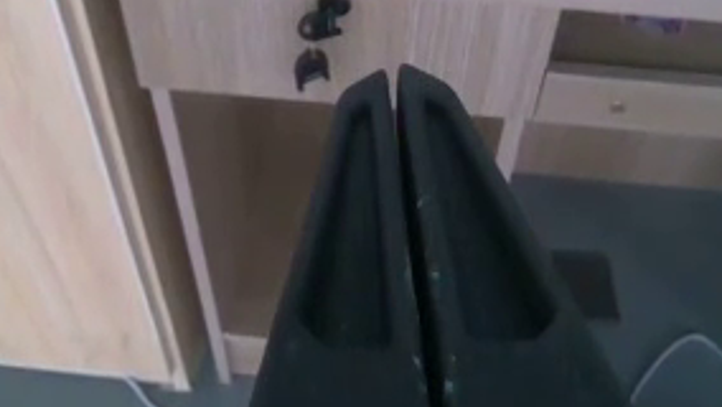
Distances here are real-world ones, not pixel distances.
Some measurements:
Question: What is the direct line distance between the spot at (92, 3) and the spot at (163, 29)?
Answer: Roughly 49 mm.

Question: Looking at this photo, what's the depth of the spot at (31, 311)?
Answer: Roughly 864 mm.

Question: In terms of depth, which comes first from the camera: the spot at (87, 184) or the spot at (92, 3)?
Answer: The spot at (92, 3).

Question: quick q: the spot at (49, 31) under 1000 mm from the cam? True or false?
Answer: True.

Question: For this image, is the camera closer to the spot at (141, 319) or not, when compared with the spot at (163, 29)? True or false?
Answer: False.

